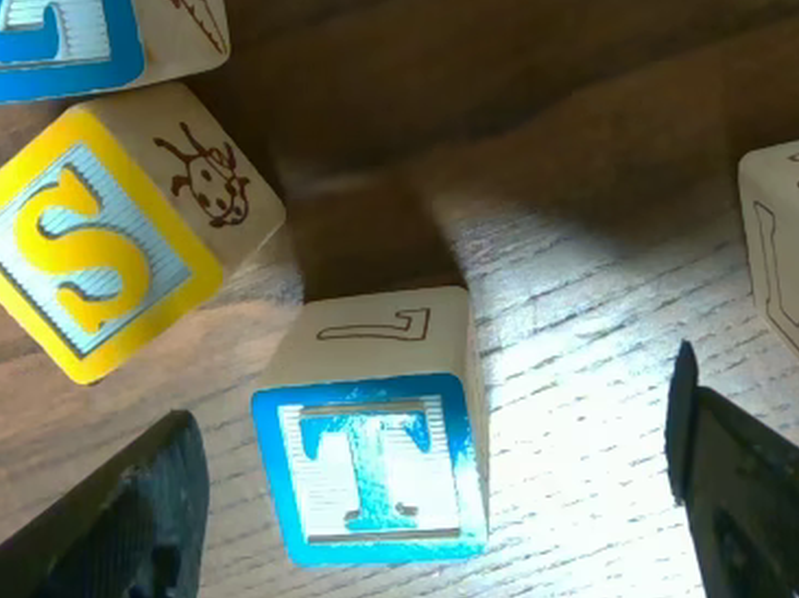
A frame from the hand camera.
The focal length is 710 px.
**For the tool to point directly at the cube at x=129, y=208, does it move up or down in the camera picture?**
Up.

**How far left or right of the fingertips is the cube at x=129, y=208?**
Left 39 millimetres.

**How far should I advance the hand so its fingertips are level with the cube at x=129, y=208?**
13 millimetres.

